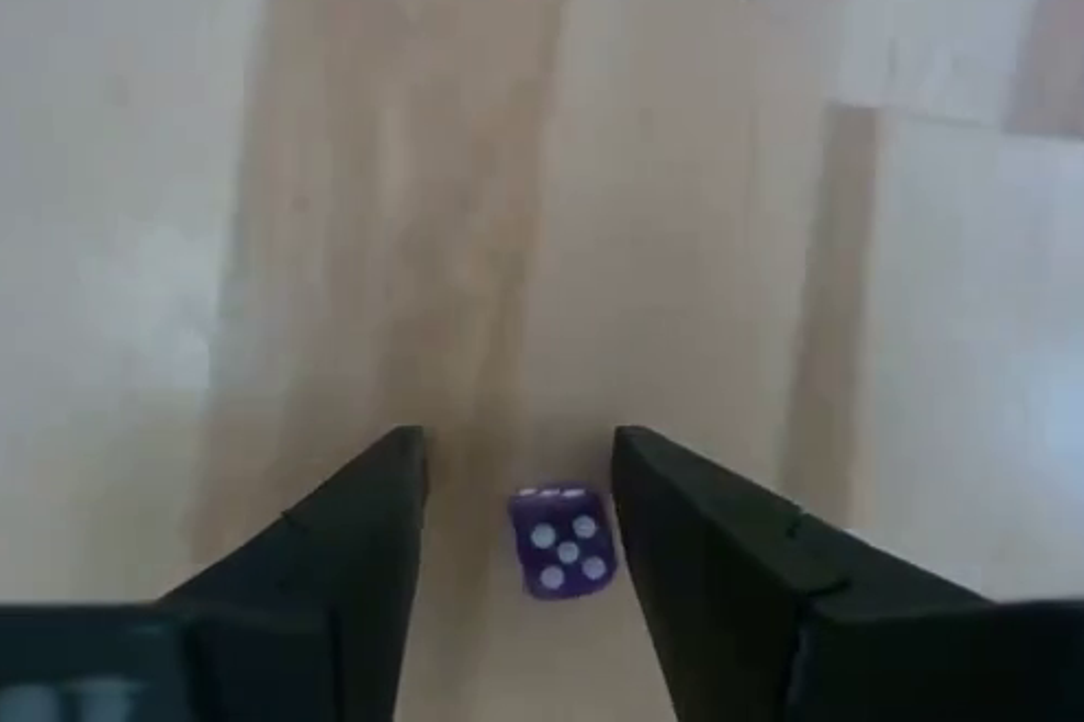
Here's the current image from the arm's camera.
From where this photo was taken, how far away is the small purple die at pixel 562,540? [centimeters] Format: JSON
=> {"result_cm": 10.3}
